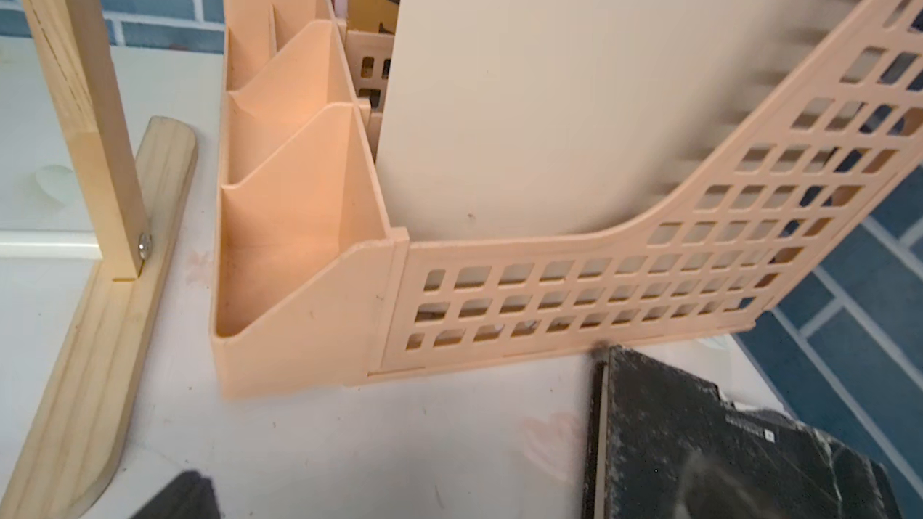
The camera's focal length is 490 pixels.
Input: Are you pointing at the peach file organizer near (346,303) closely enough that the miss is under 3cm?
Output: no
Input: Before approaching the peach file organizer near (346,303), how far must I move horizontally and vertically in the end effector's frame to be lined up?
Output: 3.8cm left, 3.2cm down
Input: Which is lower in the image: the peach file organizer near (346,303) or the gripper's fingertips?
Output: the gripper's fingertips
